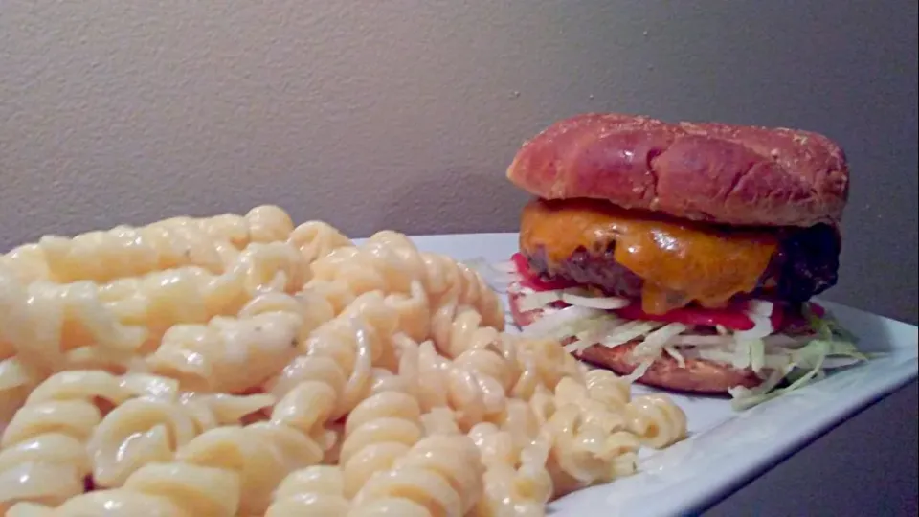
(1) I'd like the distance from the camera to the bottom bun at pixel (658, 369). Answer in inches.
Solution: 15.3 in
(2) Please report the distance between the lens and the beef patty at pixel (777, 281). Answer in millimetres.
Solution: 396 mm
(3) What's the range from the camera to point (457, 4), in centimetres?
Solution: 39.2 cm
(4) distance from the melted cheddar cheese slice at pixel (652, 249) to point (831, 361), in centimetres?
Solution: 6.9 cm
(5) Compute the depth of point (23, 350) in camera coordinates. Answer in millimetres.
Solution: 273 mm
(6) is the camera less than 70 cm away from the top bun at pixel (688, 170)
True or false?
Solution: true
